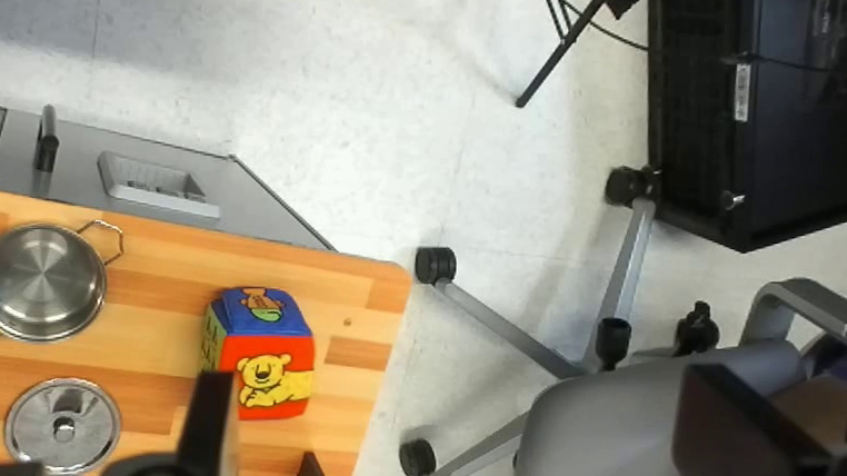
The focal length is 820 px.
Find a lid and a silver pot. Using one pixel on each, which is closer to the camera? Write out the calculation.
Lid: at (63, 424), depth ≈ 70.9 cm
Silver pot: at (41, 283), depth ≈ 62.9 cm
Compare the depths: 62.9 < 70.9
Closer: silver pot
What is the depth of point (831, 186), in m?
1.556
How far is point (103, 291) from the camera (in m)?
0.646
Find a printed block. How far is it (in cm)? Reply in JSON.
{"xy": [262, 351], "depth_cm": 62.4}
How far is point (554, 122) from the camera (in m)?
1.529
